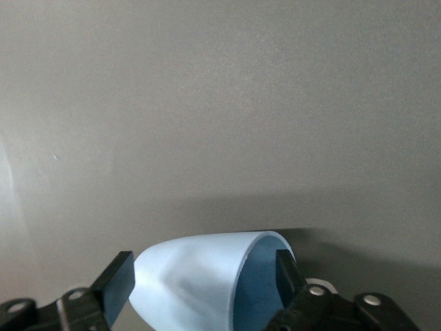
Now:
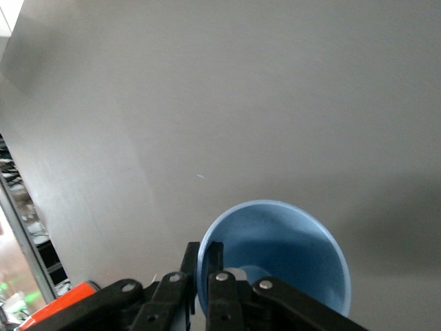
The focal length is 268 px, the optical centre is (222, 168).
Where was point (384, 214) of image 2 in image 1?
[223, 227]
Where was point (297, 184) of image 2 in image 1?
[143, 178]
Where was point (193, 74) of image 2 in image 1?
[53, 27]
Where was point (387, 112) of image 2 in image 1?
[230, 94]
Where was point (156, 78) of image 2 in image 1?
[19, 28]
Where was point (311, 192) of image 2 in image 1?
[156, 189]
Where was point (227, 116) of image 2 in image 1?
[82, 85]
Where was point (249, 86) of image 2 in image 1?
[103, 48]
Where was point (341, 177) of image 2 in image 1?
[184, 174]
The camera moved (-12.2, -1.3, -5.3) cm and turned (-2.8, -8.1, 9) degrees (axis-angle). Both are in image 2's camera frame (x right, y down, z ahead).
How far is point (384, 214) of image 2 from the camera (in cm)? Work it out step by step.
Same point in image 1: (223, 227)
Lens distortion: small
Corrected for the turn = (223, 227) rotated by (2.8, 8.1, -9) degrees = (269, 210)
Parallax in x = 269 - 384 = -115 px
Pixels from centre = 269 - 222 = 47 px
Depth = (focal length * move right - pixels from centre * move ahead) / parallax = (268 * (-12.2) - 47 * (-5.3)) / (-115) = (-3269.6 - (-249.1)) / (-115) = -3020.5 / (-115) = 26.3 cm
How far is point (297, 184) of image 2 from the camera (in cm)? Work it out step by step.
Same point in image 1: (143, 178)
Lens distortion: small
Corrected for the turn = (143, 178) rotated by (2.8, 8.1, -9) degrees = (184, 174)
Parallax in x = 184 - 297 = -113 px
Pixels from centre = 184 - 222 = -38 px
Depth = (focal length * move right - pixels from centre * move ahead) / parallax = (268 * (-12.2) - (-38) * (-5.3)) / (-113) = (-3269.6 - 201.4) / (-113) = -3471 / (-113) = 30.7 cm
